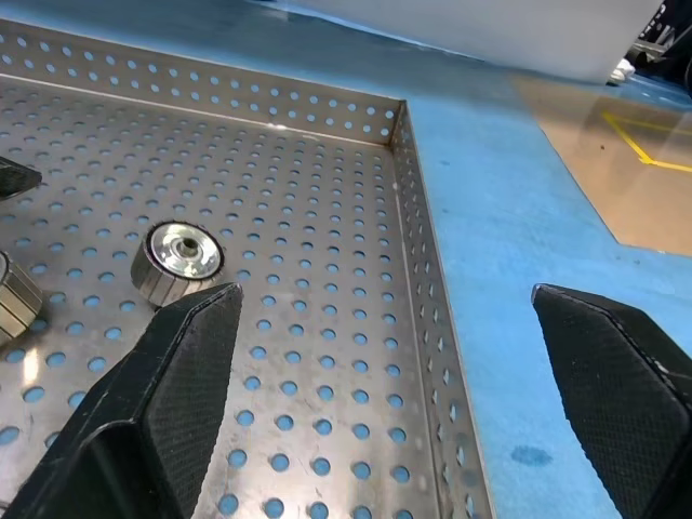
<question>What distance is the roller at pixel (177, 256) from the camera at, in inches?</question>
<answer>6.9 inches from the camera.</answer>
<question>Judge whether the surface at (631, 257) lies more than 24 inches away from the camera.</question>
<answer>No.</answer>
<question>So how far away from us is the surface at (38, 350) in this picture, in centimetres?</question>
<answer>About 16.1 centimetres from the camera.</answer>
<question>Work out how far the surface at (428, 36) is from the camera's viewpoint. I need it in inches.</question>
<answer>Its depth is about 23.6 inches.</answer>
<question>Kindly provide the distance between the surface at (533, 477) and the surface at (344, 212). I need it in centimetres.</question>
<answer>Best guess: 17.0 centimetres.</answer>
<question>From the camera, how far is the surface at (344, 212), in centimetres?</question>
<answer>Approximately 26.8 centimetres.</answer>
